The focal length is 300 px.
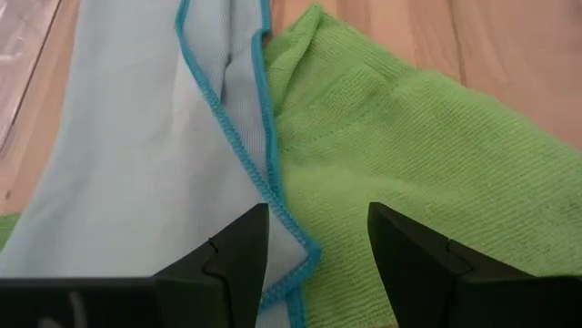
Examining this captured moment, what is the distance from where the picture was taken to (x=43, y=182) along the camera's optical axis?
0.201 meters

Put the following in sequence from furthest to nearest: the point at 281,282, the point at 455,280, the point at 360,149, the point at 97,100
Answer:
1. the point at 97,100
2. the point at 360,149
3. the point at 281,282
4. the point at 455,280

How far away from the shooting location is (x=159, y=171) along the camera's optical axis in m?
0.180

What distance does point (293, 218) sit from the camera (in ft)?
0.426

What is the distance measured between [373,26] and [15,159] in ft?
0.912

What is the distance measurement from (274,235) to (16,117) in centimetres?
24.8

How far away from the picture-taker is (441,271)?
0.063m

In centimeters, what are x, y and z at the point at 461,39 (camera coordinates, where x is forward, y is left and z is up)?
(18.2, -10.5, 7.9)

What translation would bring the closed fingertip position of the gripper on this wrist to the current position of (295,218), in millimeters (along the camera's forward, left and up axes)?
(23, 9, -4)

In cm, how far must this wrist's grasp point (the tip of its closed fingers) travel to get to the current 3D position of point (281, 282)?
3.3

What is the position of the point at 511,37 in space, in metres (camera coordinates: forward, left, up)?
(0.176, -0.132, 0.078)

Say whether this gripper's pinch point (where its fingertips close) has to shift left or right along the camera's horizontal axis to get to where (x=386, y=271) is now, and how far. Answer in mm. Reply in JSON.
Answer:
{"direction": "right", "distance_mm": 19}

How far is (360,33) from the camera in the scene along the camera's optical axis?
187mm

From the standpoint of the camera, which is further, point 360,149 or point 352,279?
point 360,149

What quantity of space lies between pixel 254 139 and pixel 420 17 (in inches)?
5.50

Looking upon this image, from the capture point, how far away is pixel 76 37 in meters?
0.252

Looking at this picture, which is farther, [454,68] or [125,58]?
[125,58]

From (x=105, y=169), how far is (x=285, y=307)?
0.516ft

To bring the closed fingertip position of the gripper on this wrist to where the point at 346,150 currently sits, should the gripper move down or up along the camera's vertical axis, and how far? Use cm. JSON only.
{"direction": "up", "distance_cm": 2.7}

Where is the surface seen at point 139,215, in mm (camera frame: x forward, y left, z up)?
(170, 89, -28)

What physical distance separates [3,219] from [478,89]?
29.2 centimetres

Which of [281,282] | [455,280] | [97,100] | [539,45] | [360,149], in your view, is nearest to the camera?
[455,280]

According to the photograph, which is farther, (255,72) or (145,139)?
(145,139)

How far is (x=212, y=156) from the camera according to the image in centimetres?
16.2

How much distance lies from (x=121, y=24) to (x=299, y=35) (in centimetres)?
16.4

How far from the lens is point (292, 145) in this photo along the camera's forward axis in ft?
0.526

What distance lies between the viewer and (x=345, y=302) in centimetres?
11.9
